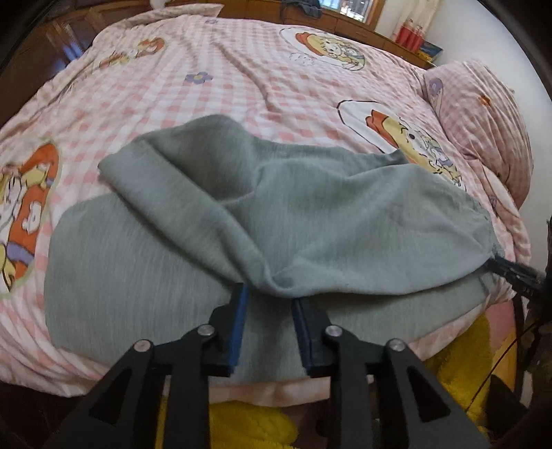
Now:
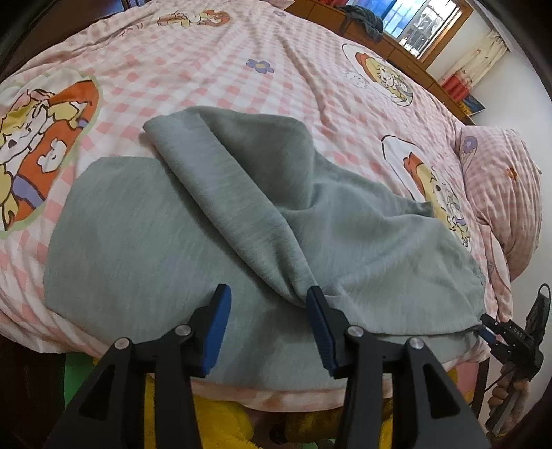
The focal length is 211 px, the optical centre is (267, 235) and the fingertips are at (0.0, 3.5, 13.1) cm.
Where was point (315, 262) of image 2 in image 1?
[271, 243]
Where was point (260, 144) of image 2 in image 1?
[193, 149]
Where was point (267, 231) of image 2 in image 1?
[210, 228]
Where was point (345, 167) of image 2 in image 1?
[295, 143]
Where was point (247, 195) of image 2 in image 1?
[188, 199]
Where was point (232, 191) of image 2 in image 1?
[175, 200]
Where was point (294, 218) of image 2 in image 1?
[237, 207]
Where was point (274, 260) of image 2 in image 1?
[223, 255]
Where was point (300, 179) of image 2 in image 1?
[235, 168]
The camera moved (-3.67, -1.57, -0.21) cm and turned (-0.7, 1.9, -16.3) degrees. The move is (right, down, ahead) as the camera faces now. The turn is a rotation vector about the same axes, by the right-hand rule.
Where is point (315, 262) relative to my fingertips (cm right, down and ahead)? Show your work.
Match in image 1: (271, 243)
Lens distortion: small
Without the rotation = (271, 243) rotated by (0.7, -1.9, 16.3) degrees = (262, 240)
Shift in x = 262 - 315 = -53 px
Pixels from centre = 262 - 267 = -5 px
Depth = (focal length · move right - pixels from centre · move ahead) / shift = (211 · (-3.67) - (-5) · (-0.21)) / (-53) = (-774.37 - 1.05) / (-53) = -775.42 / (-53) = 14.6 cm
Right of the camera ≈ 3.5 cm
Down from the camera ≈ 2.0 cm
Offset = (right, down, depth) - fingertips = (3.5, 2.0, 14.6) - (0.0, 3.5, 13.1) = (3.5, -1.5, 1.5) cm
Between the fingers? no
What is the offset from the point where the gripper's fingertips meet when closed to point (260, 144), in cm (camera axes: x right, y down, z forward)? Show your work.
Match in image 1: (193, 149)
Lens distortion: too large to triangulate
Estimated depth ≈ 15.5 cm
Right of the camera ≈ -0.5 cm
Down from the camera ≈ -7.1 cm
Offset = (right, down, depth) - fingertips = (-0.5, -7.1, 15.5) - (0.0, 3.5, 13.1) = (-0.5, -10.6, 2.4) cm
Between the fingers? no
